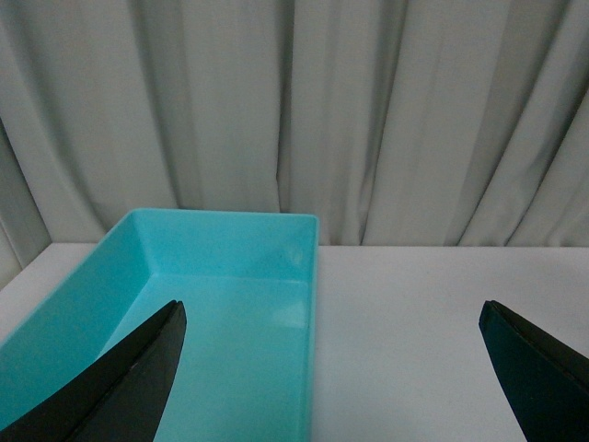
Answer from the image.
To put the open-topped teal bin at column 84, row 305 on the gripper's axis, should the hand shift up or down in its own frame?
Go down.
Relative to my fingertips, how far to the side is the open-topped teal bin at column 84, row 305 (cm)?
22.3 centimetres to the left.
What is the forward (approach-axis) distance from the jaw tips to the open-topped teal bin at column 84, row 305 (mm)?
205 millimetres ahead.
